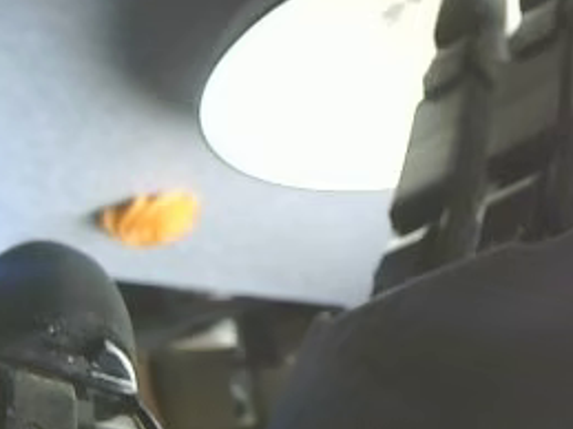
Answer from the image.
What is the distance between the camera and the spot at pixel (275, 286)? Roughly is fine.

Seen from the camera, the spot at pixel (275, 286) lies at a depth of 0.59 m.

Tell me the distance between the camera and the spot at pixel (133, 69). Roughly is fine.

The spot at pixel (133, 69) sits 0.26 m from the camera.

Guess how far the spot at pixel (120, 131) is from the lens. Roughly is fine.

From the lens, the spot at pixel (120, 131) is about 0.30 m away.

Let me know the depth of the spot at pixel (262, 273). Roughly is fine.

Relative to the camera, the spot at pixel (262, 273) sits at a depth of 0.54 m.

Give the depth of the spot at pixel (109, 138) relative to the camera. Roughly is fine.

The distance from the camera to the spot at pixel (109, 138) is 0.30 m.

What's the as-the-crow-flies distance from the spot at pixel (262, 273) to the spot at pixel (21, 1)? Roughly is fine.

The actual distance between the spot at pixel (262, 273) and the spot at pixel (21, 1) is close to 0.35 m.

